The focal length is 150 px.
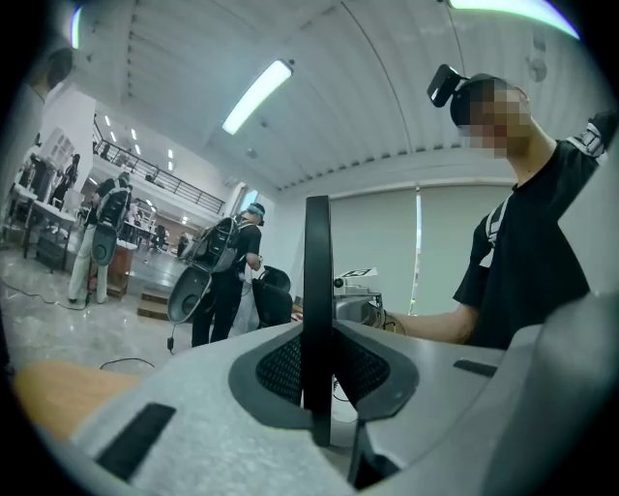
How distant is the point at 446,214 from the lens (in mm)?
1429

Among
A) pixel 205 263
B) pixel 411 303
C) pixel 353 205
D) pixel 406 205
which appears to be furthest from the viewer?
pixel 353 205

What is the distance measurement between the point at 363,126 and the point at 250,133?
1647 millimetres

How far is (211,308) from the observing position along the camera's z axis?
3.831 ft

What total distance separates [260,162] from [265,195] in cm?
80.0

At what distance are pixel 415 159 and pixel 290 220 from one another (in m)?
2.35

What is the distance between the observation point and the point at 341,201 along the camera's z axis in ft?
8.10

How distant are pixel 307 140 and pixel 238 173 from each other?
5.281ft

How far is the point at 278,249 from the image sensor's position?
2877 mm

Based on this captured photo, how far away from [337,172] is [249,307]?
8.479 feet

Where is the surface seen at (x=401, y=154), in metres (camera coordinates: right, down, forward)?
(1.213, -1.301, 1.637)

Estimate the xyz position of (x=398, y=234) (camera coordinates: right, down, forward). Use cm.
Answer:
(111.4, -18.2, 175.8)

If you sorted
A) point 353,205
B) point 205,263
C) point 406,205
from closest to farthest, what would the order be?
point 205,263
point 406,205
point 353,205

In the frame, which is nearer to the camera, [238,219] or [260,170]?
[238,219]

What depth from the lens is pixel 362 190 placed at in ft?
6.94

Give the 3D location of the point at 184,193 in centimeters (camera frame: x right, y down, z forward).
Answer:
(-590.3, -253.4, 515.7)

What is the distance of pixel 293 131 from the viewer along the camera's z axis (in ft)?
5.59

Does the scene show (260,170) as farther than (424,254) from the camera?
Yes

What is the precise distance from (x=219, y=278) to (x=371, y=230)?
1966 mm

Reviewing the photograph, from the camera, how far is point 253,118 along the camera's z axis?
5.041ft

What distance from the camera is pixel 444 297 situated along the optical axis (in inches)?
49.48

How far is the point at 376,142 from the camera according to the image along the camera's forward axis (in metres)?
1.59

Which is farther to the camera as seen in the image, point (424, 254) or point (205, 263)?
point (424, 254)
